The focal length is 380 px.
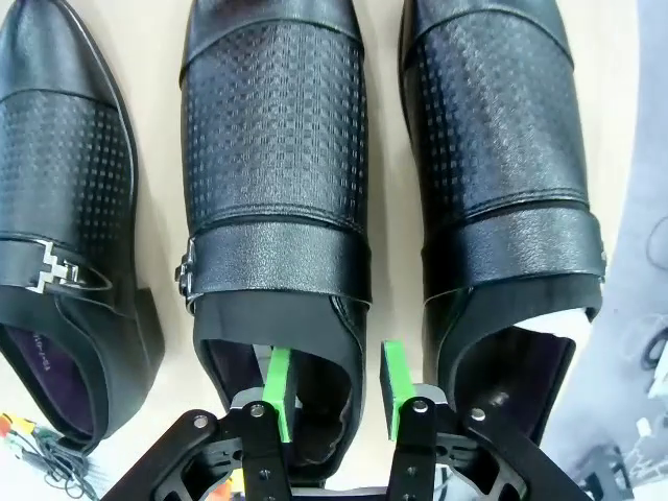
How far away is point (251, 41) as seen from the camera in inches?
5.02

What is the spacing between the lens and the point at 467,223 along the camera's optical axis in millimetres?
126

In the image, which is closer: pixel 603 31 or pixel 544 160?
pixel 544 160

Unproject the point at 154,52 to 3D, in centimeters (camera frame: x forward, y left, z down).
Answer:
(16.4, 9.5, -10.8)

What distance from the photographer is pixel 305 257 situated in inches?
4.80

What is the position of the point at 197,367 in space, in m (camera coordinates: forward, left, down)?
(0.262, 0.102, 0.082)

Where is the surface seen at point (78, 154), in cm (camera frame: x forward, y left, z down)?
(15.3, 12.6, -5.1)

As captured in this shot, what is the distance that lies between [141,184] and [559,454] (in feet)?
7.97

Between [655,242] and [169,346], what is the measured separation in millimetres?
1651

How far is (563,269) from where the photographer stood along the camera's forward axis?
10.6cm

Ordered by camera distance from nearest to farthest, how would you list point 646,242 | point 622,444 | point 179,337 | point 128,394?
point 128,394
point 179,337
point 646,242
point 622,444

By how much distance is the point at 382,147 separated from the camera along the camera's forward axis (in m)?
0.18

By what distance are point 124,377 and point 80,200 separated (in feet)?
0.34

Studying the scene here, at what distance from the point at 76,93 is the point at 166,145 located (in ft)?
0.20

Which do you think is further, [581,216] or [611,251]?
[611,251]

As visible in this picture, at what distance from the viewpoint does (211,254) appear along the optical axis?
126mm

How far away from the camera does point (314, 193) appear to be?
0.418ft

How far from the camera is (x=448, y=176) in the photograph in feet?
0.45

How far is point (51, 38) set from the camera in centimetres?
13.0

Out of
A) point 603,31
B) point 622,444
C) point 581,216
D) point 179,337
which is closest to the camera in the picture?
point 581,216

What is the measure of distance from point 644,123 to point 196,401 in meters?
1.47

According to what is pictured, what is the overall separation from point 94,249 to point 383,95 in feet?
0.53

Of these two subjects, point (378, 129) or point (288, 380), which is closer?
point (288, 380)
